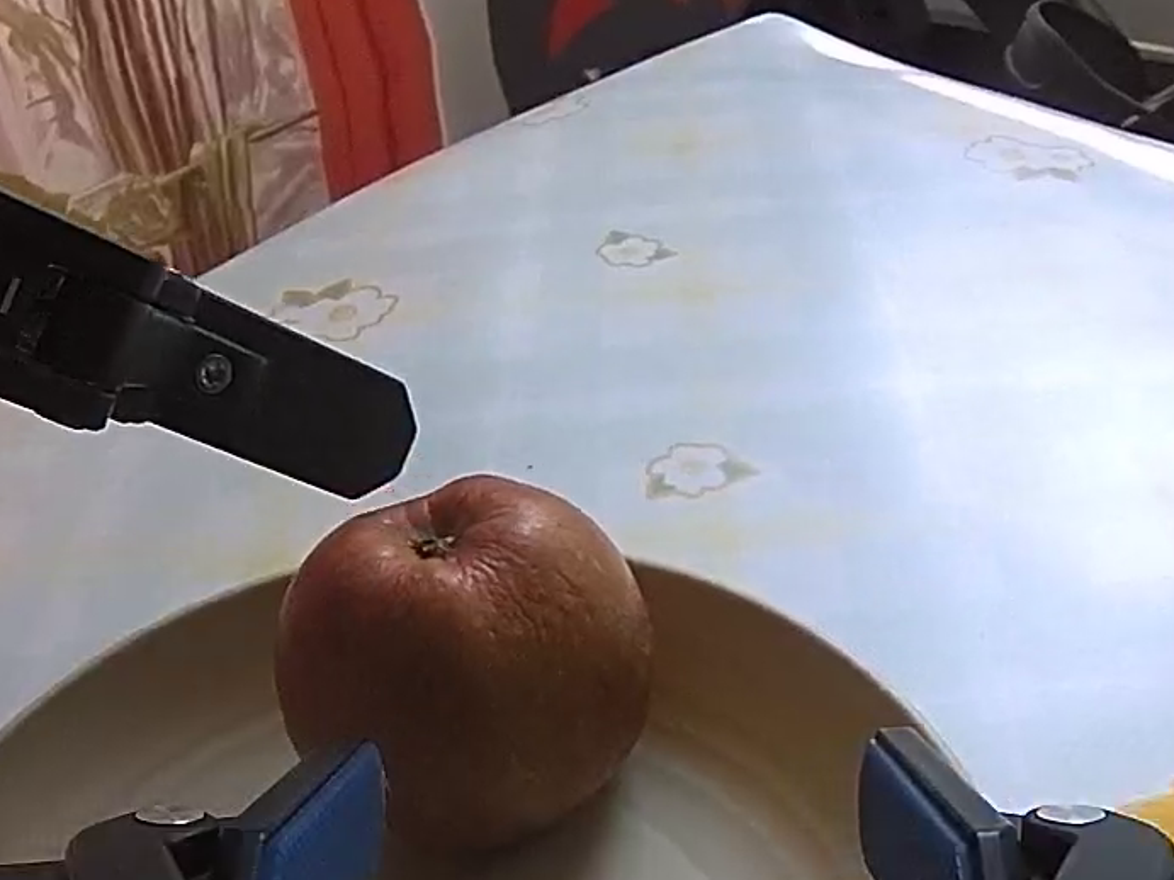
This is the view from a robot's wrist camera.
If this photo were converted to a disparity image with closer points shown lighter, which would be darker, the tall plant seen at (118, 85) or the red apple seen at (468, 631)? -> The tall plant
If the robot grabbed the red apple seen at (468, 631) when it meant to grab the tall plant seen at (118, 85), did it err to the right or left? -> Right
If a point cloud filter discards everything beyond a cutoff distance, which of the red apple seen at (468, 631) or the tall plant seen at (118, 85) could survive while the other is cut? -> The red apple
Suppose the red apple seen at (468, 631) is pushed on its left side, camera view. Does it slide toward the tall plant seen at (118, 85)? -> No
